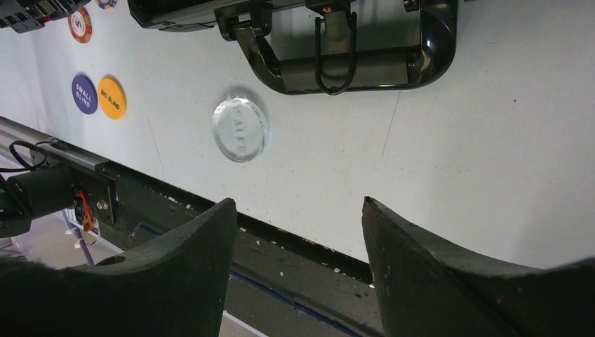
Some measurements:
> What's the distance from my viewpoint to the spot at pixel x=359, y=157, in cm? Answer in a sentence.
From the lens, the spot at pixel x=359, y=157 is about 23.0cm away.
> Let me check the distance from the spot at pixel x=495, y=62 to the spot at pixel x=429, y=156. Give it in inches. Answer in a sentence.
The Euclidean distance from the spot at pixel x=495, y=62 to the spot at pixel x=429, y=156 measures 2.6in.
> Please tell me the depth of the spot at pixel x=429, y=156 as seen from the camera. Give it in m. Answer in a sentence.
From the lens, the spot at pixel x=429, y=156 is about 0.206m away.
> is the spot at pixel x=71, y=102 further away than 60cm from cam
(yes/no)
No
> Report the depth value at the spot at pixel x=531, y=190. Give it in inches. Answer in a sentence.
Along the camera's viewing axis, the spot at pixel x=531, y=190 is 7.2in out.
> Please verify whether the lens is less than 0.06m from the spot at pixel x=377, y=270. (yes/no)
No
